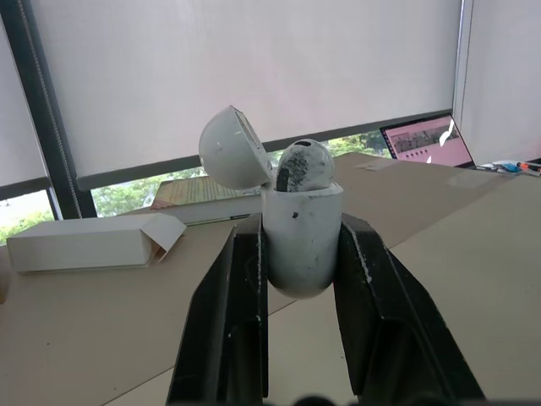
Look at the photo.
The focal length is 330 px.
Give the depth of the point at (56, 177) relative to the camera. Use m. It's roughly 0.64 meters from the lens.
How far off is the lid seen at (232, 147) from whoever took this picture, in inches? Close to 3 inches.
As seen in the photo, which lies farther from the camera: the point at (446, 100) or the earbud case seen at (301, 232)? The point at (446, 100) lies farther out.
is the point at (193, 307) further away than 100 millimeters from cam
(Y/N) N
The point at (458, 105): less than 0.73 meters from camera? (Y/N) N
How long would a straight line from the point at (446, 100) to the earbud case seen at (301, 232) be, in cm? Around 138 centimeters.
